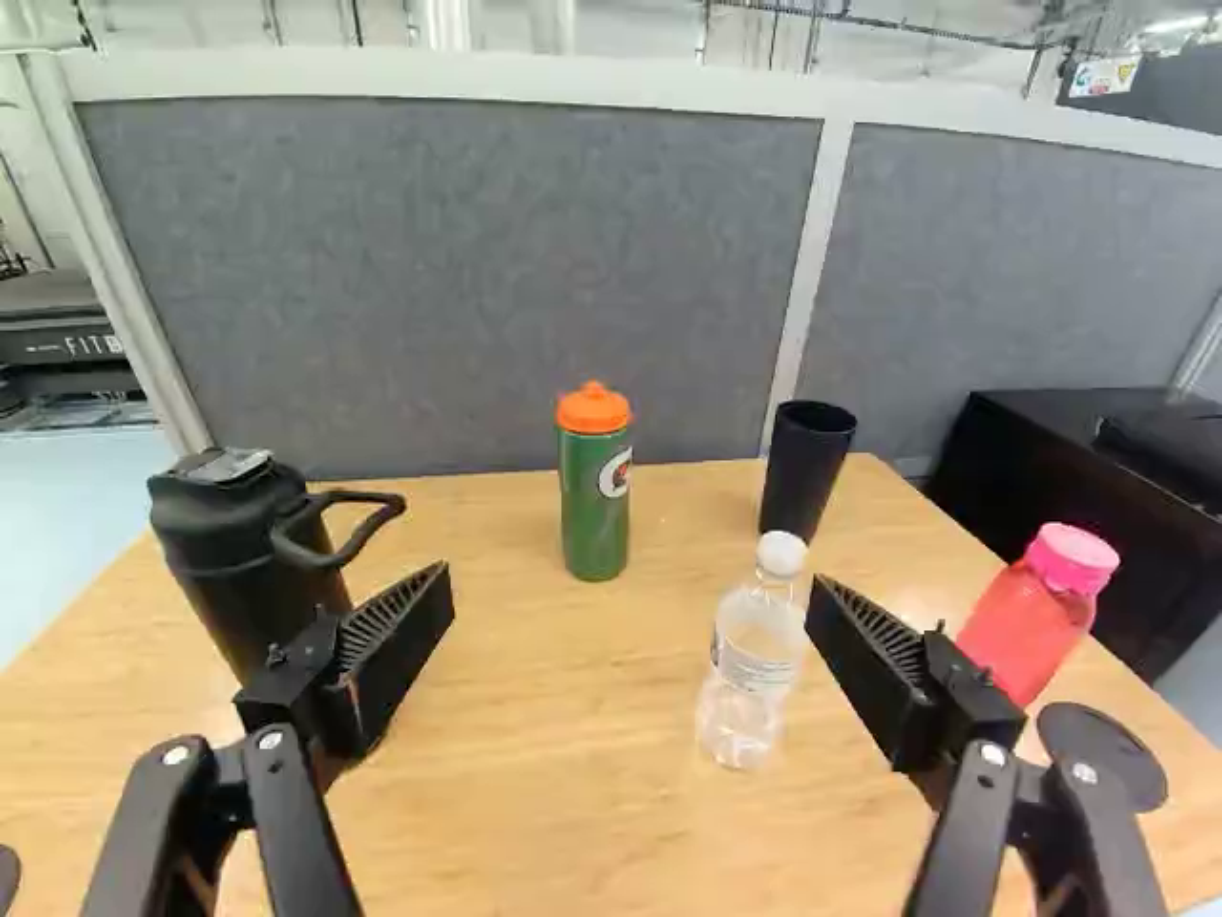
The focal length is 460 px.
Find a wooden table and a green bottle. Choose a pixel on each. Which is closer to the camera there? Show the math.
Wooden table: pixel (554, 803), depth ≈ 33.3 cm
Green bottle: pixel (594, 501), depth ≈ 46.1 cm
Compare the depths: 33.3 < 46.1
Closer: wooden table
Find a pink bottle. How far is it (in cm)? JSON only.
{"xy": [1037, 612], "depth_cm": 33.9}
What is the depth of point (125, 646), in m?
0.428
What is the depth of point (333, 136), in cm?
49.5
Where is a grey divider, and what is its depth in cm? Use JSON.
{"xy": [459, 287], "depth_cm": 59.5}
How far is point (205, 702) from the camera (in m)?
0.387
